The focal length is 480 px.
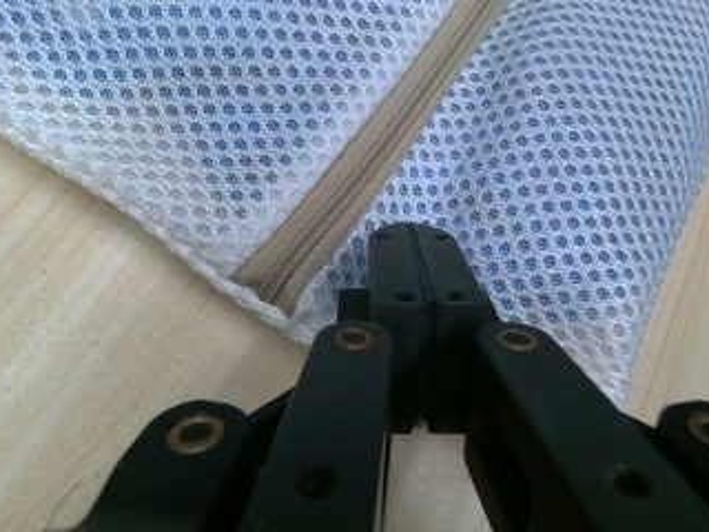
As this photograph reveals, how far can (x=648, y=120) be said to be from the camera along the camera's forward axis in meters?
0.128

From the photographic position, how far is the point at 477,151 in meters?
0.113

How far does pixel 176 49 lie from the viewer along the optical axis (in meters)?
0.106

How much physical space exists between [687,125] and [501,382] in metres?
0.117

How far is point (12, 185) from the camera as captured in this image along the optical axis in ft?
0.360

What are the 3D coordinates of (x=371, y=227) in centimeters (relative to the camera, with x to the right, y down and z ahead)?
(0.4, -0.9, 10.6)

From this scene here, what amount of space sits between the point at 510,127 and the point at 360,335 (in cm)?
7.3

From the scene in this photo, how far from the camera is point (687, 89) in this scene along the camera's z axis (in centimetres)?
13.6

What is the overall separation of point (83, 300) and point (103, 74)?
1.86 inches

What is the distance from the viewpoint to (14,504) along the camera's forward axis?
0.092 meters

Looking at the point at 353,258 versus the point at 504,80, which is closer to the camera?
the point at 353,258

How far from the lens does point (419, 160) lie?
11.3 centimetres

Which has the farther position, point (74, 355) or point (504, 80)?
point (504, 80)

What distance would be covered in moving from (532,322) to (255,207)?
2.51 inches

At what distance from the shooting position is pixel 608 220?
0.382ft

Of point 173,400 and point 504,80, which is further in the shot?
point 504,80

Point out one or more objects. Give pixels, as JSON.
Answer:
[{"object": "mesh", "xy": [180, 109]}]

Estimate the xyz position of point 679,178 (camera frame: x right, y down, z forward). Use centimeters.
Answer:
(8.9, -2.4, 12.7)
